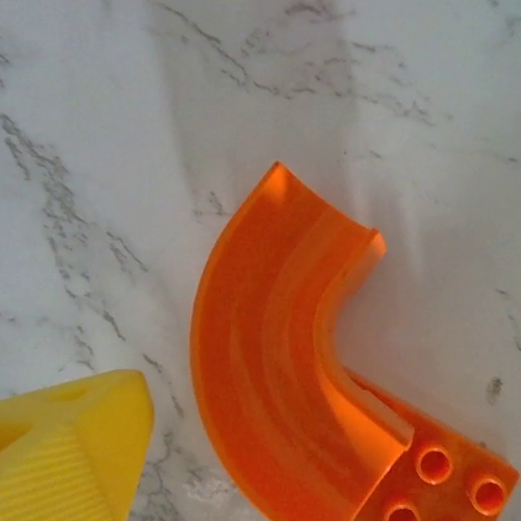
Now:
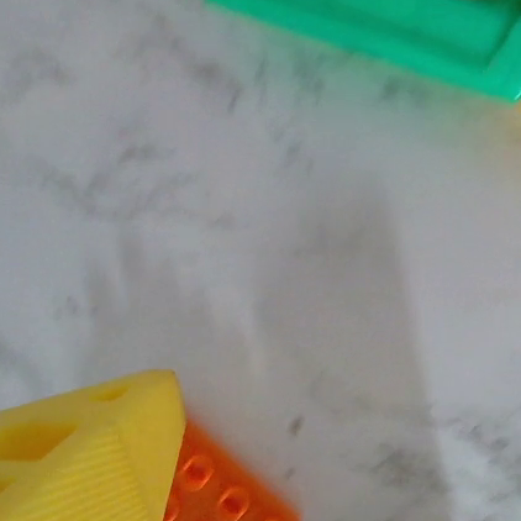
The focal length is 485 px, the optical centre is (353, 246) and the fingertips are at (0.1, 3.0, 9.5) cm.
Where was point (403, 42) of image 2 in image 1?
out of view
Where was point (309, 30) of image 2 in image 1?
out of view
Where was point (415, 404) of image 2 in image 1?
out of view
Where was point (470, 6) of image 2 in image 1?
out of view
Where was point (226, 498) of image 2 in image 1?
[425, 455]
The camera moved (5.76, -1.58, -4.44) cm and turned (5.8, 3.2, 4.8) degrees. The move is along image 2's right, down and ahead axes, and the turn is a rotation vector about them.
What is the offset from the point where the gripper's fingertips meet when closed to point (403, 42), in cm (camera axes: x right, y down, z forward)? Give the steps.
Same point in image 1: out of view, so can't triangulate
Estimated depth: about 16.9 cm
Right of the camera = (x - centre x) * depth / focal length = (403 - 353) * 16.9 / 485 = 1.7 cm
Down from the camera = (y - centre y) * depth / focal length = (42 - 246) * 16.9 / 485 = -7.1 cm
From the fingertips = (right, down, depth) - fingertips = (1.7, -7.1, 16.9) - (0.1, 3.0, 9.5) = (1.6, -10.1, 7.4) cm
Is that point where the fingertips would close? no
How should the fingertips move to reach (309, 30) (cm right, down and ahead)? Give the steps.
Same point in image 1: out of view, so can't triangulate
Estimated depth: about 17.2 cm
Right of the camera = (x - centre x) * depth / focal length = (309 - 353) * 17.2 / 485 = -1.6 cm
Down from the camera = (y - centre y) * depth / focal length = (30 - 246) * 17.2 / 485 = -7.7 cm
From the fingertips = (right, down, depth) - fingertips = (-1.6, -7.7, 17.2) - (0.1, 3.0, 9.5) = (-1.7, -10.7, 7.7) cm
Is that point where the fingertips would close? no
